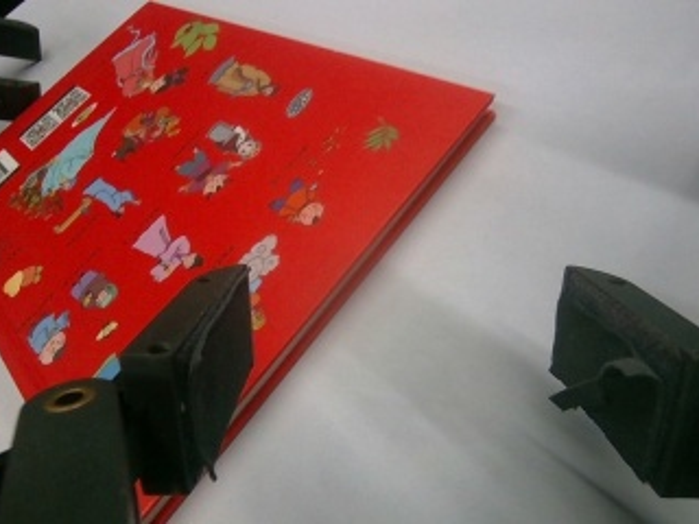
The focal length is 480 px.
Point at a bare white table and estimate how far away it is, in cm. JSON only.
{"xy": [555, 177], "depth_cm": 14.6}
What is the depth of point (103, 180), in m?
0.209
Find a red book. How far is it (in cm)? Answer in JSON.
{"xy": [169, 184], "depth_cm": 19.2}
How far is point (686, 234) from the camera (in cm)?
12.4
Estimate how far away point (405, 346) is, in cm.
13.7
